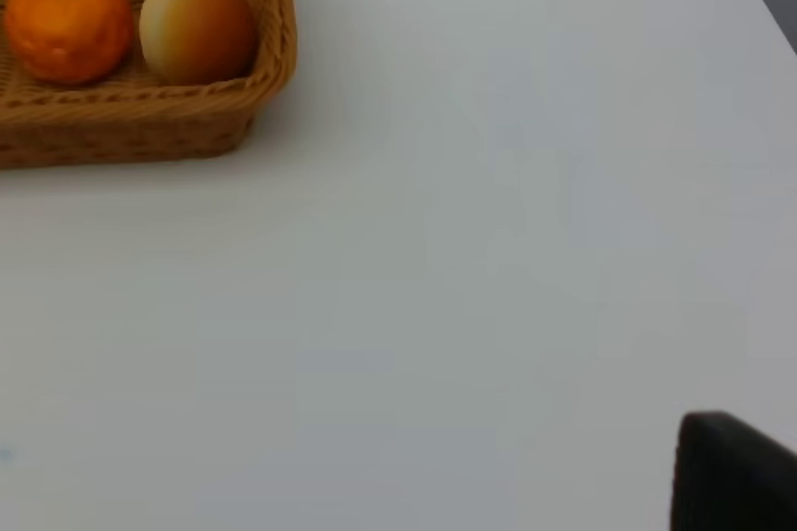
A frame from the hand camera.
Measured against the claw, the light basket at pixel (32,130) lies left.
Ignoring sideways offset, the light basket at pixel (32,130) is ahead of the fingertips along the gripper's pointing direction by 386 mm.
